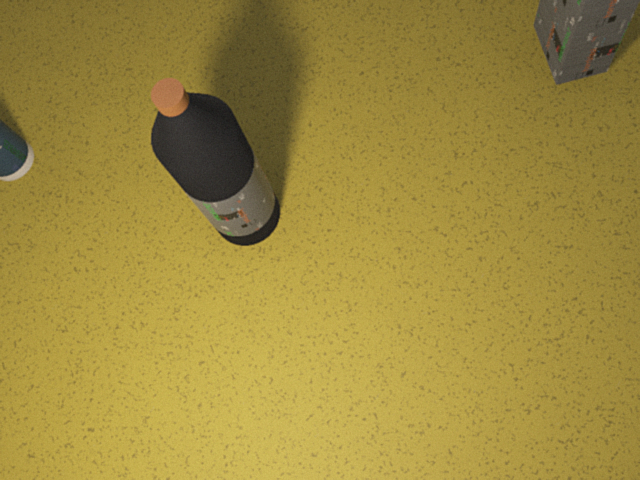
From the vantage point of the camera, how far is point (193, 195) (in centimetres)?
75.8

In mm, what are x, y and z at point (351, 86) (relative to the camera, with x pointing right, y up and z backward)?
(42, 207, -964)

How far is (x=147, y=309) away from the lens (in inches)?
35.56

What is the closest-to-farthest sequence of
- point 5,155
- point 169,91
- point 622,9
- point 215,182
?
point 169,91
point 215,182
point 622,9
point 5,155

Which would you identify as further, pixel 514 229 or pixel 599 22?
pixel 514 229

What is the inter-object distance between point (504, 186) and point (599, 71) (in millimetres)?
198

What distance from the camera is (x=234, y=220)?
82.3 centimetres

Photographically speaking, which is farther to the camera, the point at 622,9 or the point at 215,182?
the point at 622,9

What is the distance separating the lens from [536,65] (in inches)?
36.89

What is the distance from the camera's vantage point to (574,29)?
2.663 feet

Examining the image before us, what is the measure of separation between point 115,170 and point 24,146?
12.9 centimetres

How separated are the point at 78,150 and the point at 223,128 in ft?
1.274

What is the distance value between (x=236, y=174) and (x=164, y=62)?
36.2cm

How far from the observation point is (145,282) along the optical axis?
915 mm

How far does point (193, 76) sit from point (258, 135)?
0.137 m

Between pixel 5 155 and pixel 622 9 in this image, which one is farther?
pixel 5 155

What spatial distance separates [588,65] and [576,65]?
1.9cm

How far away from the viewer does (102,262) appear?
36.68 inches

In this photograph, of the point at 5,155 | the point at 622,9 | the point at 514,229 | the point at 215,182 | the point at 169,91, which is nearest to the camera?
the point at 169,91

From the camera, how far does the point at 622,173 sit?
877 mm

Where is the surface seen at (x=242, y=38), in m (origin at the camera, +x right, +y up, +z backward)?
(-0.110, 0.285, -1.011)

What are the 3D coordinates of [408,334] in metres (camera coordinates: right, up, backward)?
(0.105, -0.112, -0.850)

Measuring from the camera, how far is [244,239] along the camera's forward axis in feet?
2.913
